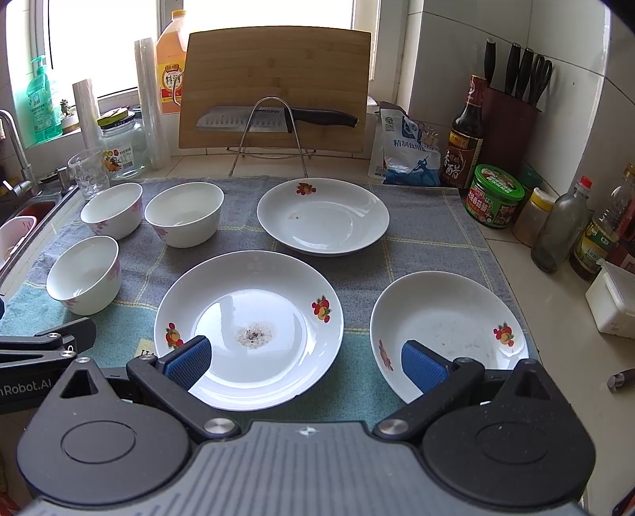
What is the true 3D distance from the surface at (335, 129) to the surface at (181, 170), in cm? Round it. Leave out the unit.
33
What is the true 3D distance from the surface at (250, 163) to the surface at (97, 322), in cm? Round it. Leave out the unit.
42
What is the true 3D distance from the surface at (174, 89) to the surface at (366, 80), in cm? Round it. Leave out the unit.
40
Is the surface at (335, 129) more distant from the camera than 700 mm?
No
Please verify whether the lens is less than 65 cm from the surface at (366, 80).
Yes
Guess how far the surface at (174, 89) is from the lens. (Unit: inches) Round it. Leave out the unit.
20
